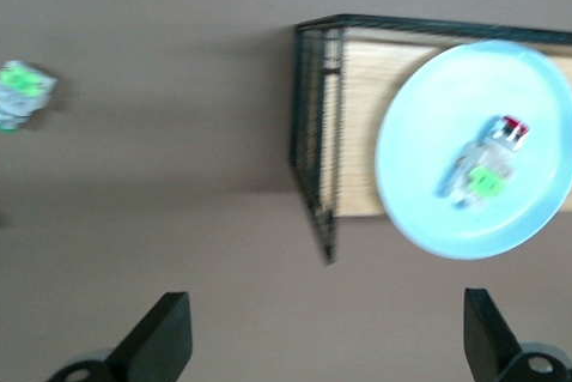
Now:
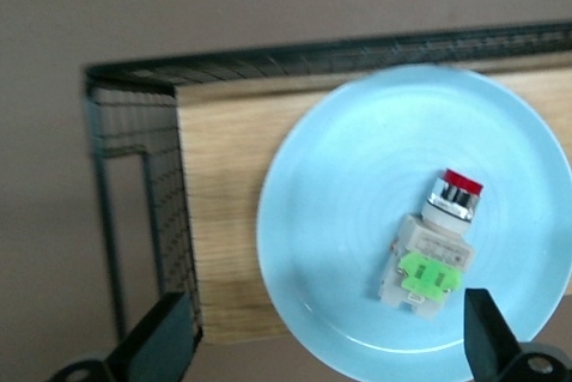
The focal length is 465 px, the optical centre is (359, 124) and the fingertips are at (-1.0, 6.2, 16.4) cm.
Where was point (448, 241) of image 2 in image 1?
[503, 162]
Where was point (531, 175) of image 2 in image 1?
[553, 128]
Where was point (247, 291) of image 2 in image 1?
[357, 181]
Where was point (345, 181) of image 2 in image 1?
[435, 113]
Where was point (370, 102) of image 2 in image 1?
[464, 60]
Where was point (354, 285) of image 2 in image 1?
[429, 186]
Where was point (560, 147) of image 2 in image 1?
out of view
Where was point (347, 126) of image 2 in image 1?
[445, 74]
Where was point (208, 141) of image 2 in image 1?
[348, 70]
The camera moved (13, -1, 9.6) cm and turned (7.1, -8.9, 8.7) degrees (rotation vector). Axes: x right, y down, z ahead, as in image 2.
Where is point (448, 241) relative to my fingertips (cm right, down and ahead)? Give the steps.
Same point in image 1: (503, 162)
Lens distortion: small
Corrected for the turn = (503, 162) rotated by (-7.1, 8.9, -8.7) degrees = (599, 195)
Disparity in x = 599 - 448 = 151 px
Pixels from centre = 599 - 359 = 240 px
Depth = (focal length * move right - pixels from centre * move ahead) / disparity = (465 * 13 - 240 * 9.6) / 151 = (6045 - 2304) / 151 = 3741 / 151 = 24.8 cm
Right of the camera = (x - centre x) * depth / focal length = (448 - 359) * 24.8 / 465 = 4.7 cm
Down from the camera = (y - centre y) * depth / focal length = (241 - 124) * 24.8 / 465 = 6.2 cm
Offset = (right, down, depth) - fingertips = (4.7, 6.2, 24.8) - (-1.0, 6.2, 16.4) = (5.7, 0.0, 8.4) cm
If I closed now, would that point be between the fingertips? no
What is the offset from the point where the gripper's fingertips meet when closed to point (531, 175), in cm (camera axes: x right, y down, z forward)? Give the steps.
Same point in image 1: (553, 128)
Lens distortion: small
Corrected for the turn = (553, 128) rotated by (-7.1, 8.9, -8.7) degrees = (648, 151)
Disparity in x = 648 - 531 = 117 px
Pixels from centre = 648 - 359 = 289 px
Depth = (focal length * move right - pixels from centre * move ahead) / disparity = (465 * 13 - 289 * 9.6) / 117 = (6045 - 2774.4) / 117 = 3270.6 / 117 = 28.0 cm
Right of the camera = (x - centre x) * depth / focal length = (531 - 359) * 28.0 / 465 = 10.4 cm
Down from the camera = (y - centre y) * depth / focal length = (175 - 124) * 28.0 / 465 = 3.1 cm
Offset = (right, down, depth) - fingertips = (10.4, 3.1, 28.0) - (-1.0, 6.2, 16.4) = (11.4, -3.1, 11.6) cm
If I closed now, would that point be between the fingertips? no
